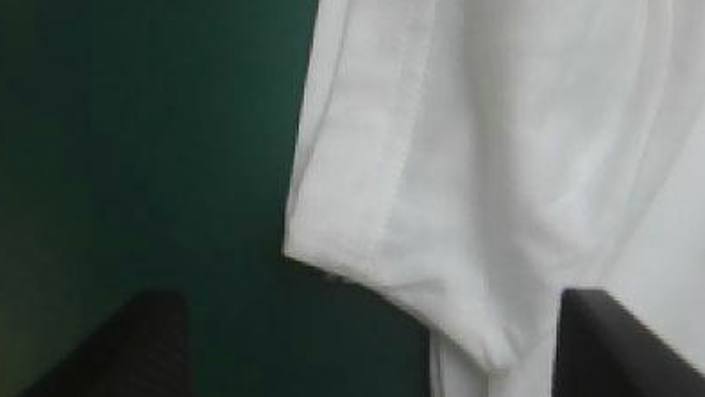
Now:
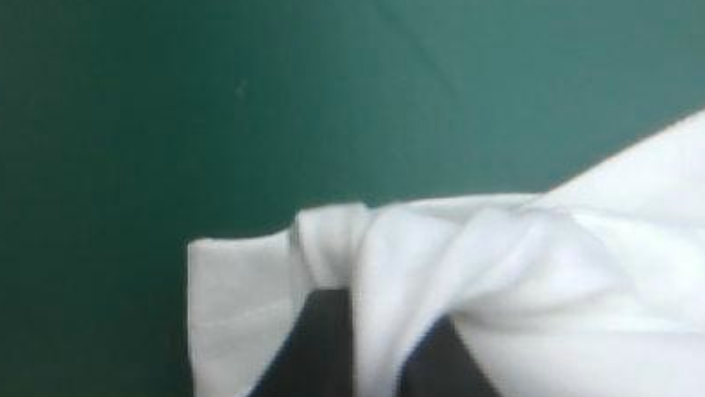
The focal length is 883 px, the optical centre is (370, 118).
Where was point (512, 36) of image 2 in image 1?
out of view
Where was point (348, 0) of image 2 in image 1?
out of view
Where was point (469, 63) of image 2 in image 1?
out of view
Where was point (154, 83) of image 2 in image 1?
out of view
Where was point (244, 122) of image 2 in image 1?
out of view
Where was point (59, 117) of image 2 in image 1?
out of view
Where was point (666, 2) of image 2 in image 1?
out of view
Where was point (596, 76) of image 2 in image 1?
out of view
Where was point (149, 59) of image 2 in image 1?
out of view
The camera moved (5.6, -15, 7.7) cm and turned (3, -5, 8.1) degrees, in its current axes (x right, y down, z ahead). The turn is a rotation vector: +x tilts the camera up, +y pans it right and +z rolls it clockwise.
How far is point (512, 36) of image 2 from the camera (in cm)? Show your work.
Same point in image 1: out of view, so can't triangulate
Estimated depth ≈ 19.8 cm
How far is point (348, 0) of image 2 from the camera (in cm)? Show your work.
Same point in image 1: out of view, so can't triangulate
Estimated depth ≈ 20.1 cm
